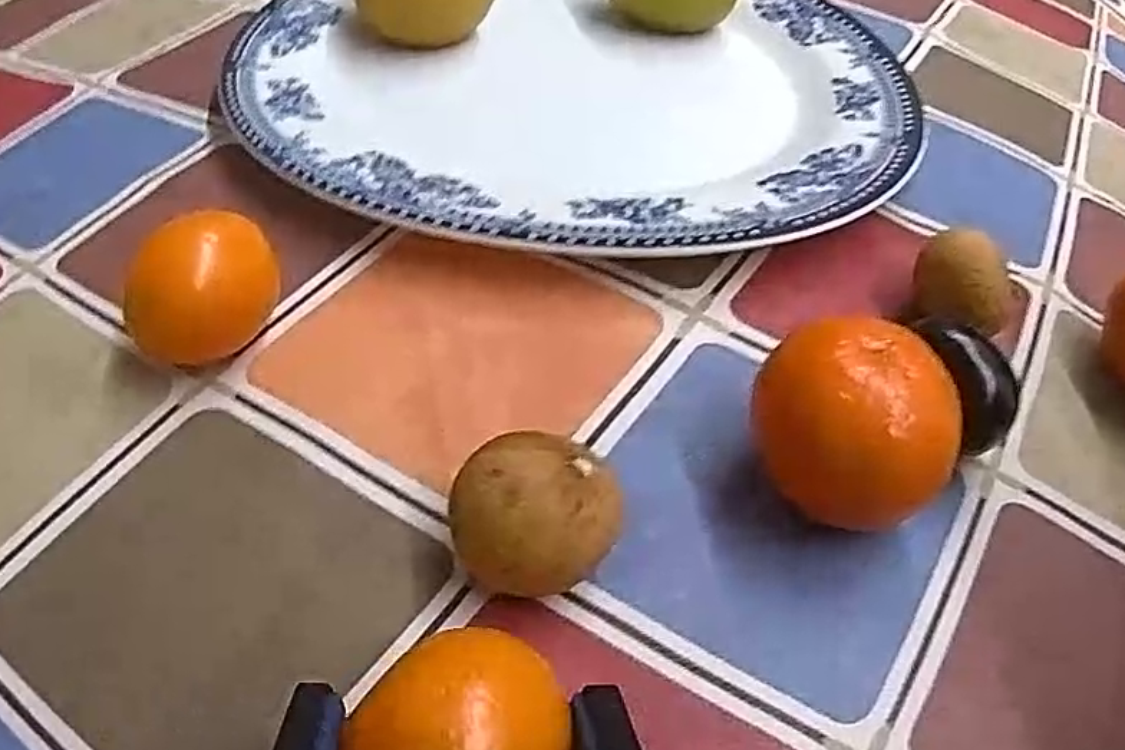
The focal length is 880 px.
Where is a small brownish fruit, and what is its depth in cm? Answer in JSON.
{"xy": [533, 499], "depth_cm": 13.7}
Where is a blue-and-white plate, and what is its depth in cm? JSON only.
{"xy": [564, 131], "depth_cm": 23.3}
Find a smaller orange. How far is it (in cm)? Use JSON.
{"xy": [205, 278], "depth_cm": 17.0}
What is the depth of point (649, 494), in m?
0.164
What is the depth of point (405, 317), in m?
0.193
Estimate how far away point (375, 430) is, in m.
0.175
